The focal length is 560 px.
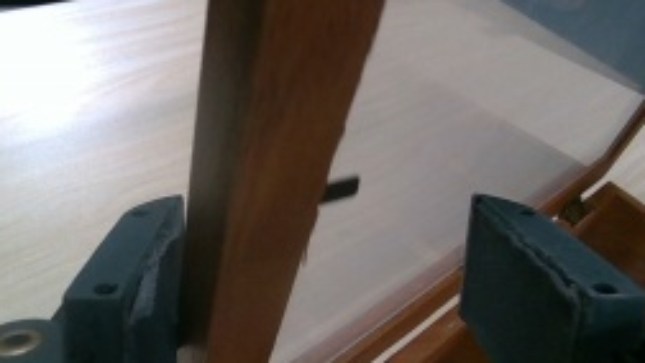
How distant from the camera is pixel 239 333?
3.30 inches

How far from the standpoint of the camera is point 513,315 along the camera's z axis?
8.2cm

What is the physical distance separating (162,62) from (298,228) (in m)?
0.304

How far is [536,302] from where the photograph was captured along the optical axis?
0.256ft

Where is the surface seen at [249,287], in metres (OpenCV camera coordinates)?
(-0.011, 0.015, 0.078)

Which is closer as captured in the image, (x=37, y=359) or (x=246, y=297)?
(x=37, y=359)

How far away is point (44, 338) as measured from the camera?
0.061 m

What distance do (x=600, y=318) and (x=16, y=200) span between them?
0.248 m

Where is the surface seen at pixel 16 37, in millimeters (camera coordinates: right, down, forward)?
(-189, -90, 330)

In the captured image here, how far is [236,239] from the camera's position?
0.070 m

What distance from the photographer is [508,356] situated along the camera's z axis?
0.083 metres

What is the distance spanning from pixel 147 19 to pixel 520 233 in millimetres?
358

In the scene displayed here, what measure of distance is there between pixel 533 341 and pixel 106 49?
0.333 meters

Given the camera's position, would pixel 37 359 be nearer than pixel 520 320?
Yes

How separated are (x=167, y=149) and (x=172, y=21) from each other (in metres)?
0.138

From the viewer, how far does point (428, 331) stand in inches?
7.77

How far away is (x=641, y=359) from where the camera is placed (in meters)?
0.068

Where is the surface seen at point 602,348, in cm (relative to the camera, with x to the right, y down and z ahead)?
(3.4, 2.0, 6.9)

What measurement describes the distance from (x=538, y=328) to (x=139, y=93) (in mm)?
294

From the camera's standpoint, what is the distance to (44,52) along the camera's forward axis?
12.90 inches
